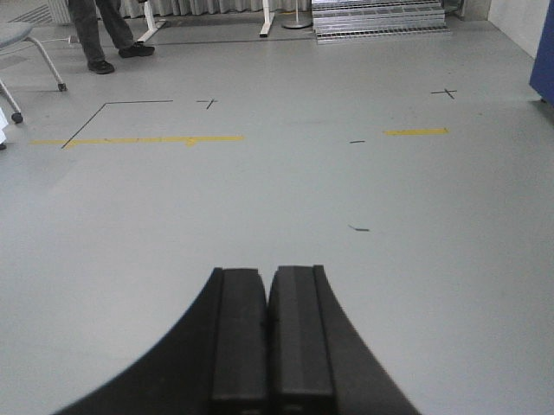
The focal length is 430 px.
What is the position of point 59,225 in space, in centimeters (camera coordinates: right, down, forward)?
(-78.9, 14.0, 164.0)

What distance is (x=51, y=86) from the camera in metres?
2.943

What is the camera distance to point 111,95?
2.708 meters

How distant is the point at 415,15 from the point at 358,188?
216.9 cm

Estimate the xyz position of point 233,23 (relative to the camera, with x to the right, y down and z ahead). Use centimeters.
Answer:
(-30.0, -149.6, 389.1)

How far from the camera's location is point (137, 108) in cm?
250.0

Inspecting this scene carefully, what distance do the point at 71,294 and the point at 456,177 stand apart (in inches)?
56.57

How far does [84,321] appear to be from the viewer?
125.3 cm

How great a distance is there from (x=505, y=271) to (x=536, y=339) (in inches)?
9.34

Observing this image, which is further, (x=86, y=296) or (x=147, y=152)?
(x=147, y=152)

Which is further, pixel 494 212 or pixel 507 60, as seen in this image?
pixel 507 60

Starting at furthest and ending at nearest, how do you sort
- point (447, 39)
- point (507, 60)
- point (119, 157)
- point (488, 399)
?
point (447, 39) → point (507, 60) → point (119, 157) → point (488, 399)

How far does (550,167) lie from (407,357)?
1090 millimetres

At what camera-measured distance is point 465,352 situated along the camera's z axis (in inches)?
42.02

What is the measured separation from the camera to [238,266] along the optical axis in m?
1.378

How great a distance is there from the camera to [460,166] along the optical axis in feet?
5.686

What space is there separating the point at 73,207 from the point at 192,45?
6.978ft

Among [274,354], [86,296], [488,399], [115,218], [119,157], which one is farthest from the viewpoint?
[119,157]

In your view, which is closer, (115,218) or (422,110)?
(115,218)

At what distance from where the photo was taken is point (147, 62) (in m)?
3.185

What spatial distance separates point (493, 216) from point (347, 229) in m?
0.498

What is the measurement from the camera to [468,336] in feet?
3.613

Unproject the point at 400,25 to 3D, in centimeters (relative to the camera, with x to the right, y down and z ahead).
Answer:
(101.5, -123.8, 326.0)
